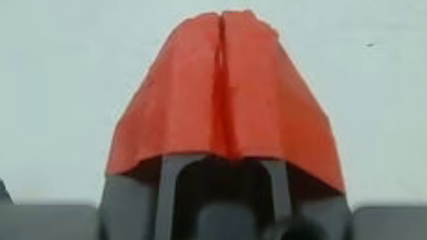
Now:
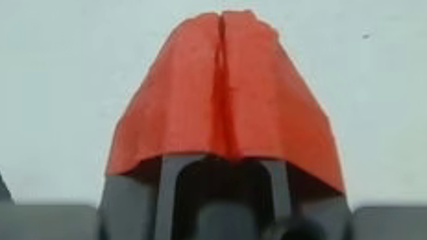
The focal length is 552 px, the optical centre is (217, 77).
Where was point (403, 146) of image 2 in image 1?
[407, 157]
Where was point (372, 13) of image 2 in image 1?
[376, 22]
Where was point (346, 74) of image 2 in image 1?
[350, 83]
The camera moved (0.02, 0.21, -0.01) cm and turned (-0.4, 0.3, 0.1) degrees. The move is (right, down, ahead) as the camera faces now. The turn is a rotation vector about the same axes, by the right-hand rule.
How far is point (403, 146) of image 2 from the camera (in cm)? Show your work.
Same point in image 1: (407, 157)
Lens distortion: small
Without the rotation = (407, 157) rotated by (0.4, -0.3, -0.1) degrees = (404, 153)
Shift in y = 153 - 146 = 7 px, too small to triangulate
Estimated depth ≈ 20.2 cm
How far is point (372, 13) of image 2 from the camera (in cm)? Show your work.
Same point in image 1: (376, 22)
Lens distortion: small
Without the rotation = (376, 22) rotated by (0.4, -0.3, -0.1) degrees = (373, 18)
Shift in y = 18 - 13 = 5 px, too small to triangulate
Estimated depth ≈ 28.4 cm
